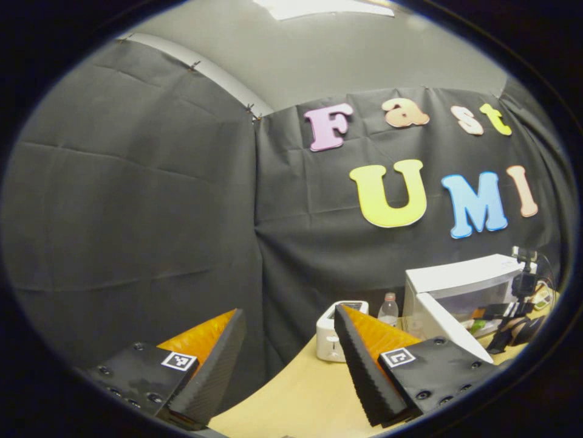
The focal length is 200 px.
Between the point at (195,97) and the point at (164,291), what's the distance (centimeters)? Roughly 100.1 cm
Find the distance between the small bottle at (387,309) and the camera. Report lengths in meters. Roughly 0.491 m
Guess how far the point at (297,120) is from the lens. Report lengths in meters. Roughly 1.097 m
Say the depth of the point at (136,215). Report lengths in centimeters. Roughly 46.1 cm
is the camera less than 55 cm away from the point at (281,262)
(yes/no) No
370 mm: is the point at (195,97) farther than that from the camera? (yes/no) Yes
